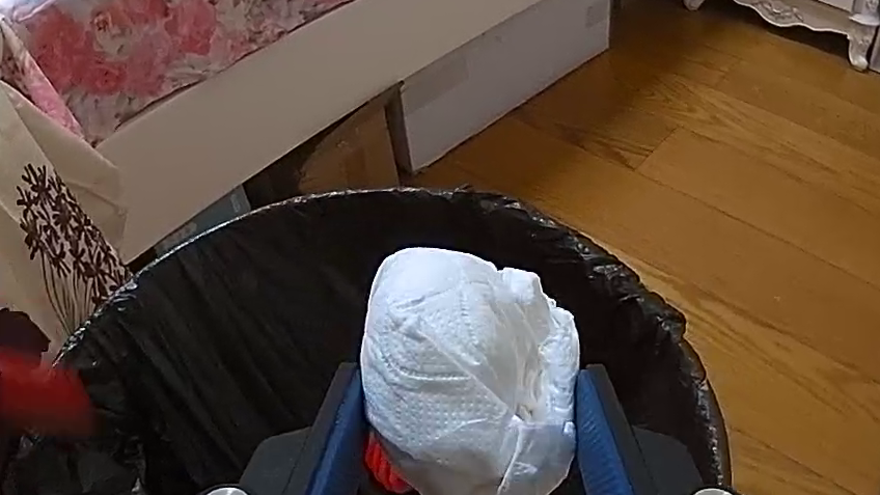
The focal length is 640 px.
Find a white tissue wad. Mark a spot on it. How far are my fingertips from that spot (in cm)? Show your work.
Where the fingertips would meet: at (479, 402), depth ≈ 12.9 cm
White tissue wad: at (468, 354), depth ≈ 10.7 cm
Forward = object depth − fingertip depth = 10.7 − 12.9 = -2.2 cm
Right of the fingertips ≈ -0.2 cm
Down from the fingertips ≈ -1.5 cm
Distance = √(forward² + right² + down²) = √((-2.2)² + (-0.2)² + (-1.5)²) = 2.7 cm
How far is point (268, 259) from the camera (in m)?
0.29
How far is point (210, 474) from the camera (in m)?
0.27
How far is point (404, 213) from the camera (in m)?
0.29
